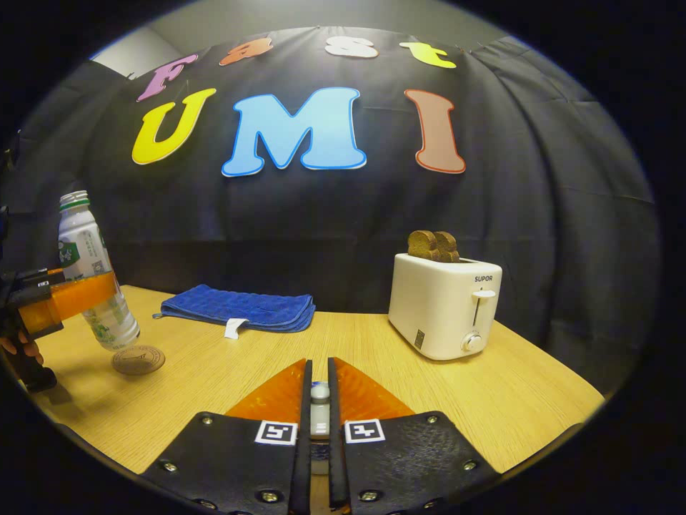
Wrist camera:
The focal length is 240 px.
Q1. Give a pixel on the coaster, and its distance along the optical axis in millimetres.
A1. (138, 359), 198 millimetres

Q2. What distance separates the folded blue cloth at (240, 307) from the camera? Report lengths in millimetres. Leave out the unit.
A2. 439

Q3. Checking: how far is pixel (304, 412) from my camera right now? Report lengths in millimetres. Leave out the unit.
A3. 83

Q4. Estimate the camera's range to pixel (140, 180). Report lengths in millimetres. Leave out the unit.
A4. 451

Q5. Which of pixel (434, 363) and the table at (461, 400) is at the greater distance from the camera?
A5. pixel (434, 363)

